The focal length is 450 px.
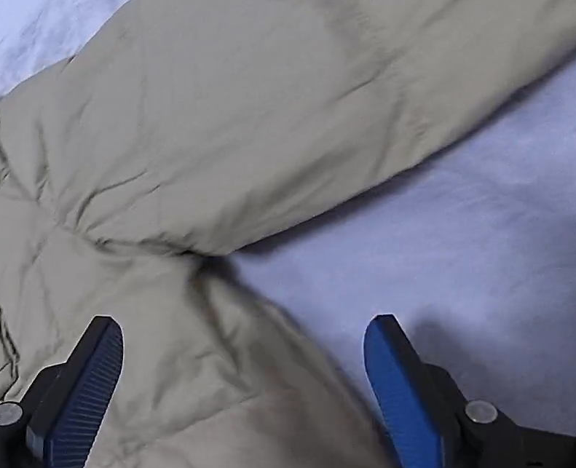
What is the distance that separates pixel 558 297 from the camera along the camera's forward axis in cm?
12.5

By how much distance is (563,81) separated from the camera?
0.128 metres

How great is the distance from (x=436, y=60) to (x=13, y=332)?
268 mm

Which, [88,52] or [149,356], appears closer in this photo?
[149,356]

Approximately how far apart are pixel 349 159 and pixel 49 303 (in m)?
0.173

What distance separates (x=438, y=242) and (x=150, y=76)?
0.153m

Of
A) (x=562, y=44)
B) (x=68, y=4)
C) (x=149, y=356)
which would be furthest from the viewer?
(x=68, y=4)

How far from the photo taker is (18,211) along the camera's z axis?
243 mm

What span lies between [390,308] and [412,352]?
0.060 metres

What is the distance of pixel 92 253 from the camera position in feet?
0.658

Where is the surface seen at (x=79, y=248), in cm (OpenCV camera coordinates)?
(-10.4, 0.8, 20.7)

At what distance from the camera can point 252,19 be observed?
0.178m

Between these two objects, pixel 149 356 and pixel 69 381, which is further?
pixel 149 356

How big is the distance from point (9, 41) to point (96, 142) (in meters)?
0.266

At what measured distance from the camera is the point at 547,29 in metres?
0.120

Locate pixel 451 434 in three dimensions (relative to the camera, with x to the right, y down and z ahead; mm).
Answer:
(30, 36, 71)

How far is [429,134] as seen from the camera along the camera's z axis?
141mm

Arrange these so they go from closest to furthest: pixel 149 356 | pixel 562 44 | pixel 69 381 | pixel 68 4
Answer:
1. pixel 69 381
2. pixel 562 44
3. pixel 149 356
4. pixel 68 4

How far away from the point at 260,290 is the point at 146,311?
49 mm

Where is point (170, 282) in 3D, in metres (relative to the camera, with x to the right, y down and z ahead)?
(-0.048, 0.020, 0.180)

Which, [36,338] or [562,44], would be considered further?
[36,338]

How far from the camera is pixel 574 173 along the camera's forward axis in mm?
125

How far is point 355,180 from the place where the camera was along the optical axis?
15.3 cm
